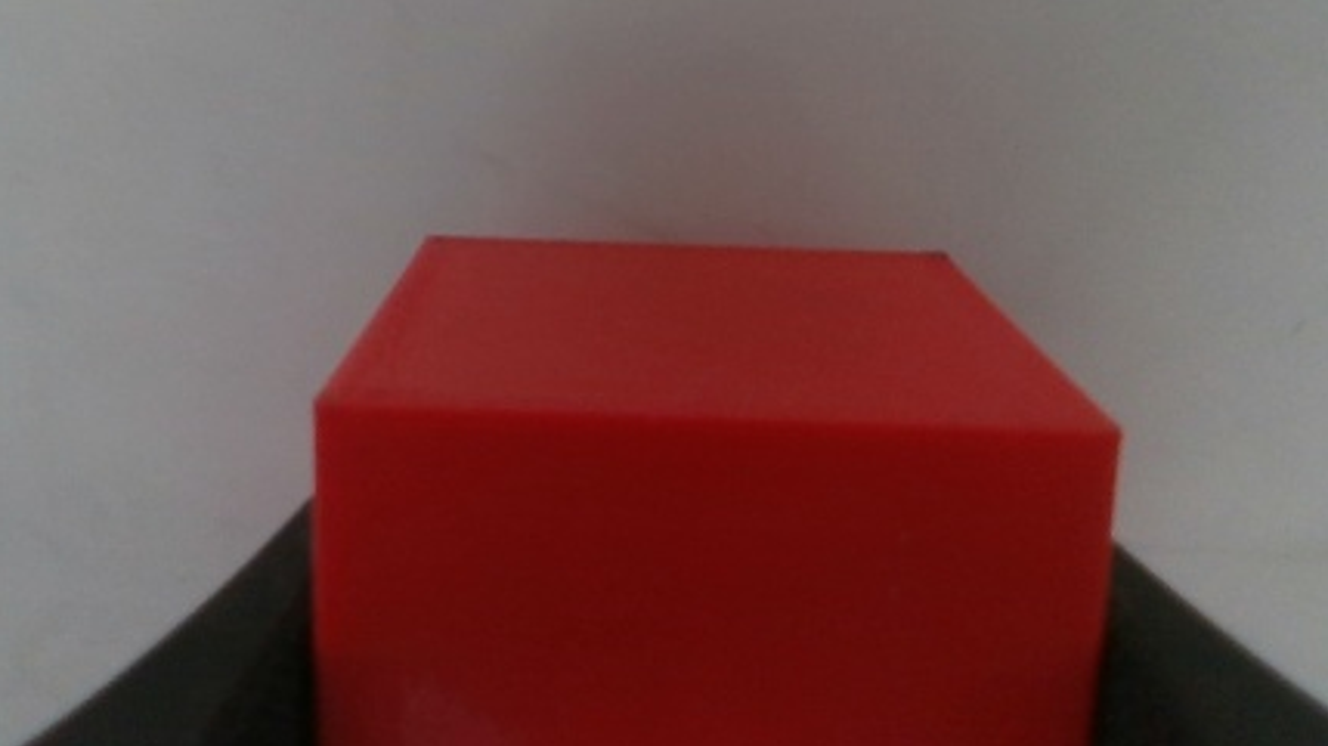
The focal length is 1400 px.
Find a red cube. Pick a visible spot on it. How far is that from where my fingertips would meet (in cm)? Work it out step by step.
Where the fingertips would meet: pixel (681, 602), depth ≈ 11.9 cm
Red cube: pixel (710, 509), depth ≈ 9.1 cm
Ahead = object depth - fingertip depth = 9.1 - 11.9 = -2.8 cm
Right of the fingertips ≈ 0.0 cm
Down from the fingertips ≈ -1.3 cm
Total distance = sqrt(ahead^2 + right^2 + down^2) = sqrt((-2.8)^2 + 0.0^2 + (-1.3)^2) = 3.1 cm
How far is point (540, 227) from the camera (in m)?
0.149
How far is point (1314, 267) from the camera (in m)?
0.145
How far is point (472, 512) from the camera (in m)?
0.092
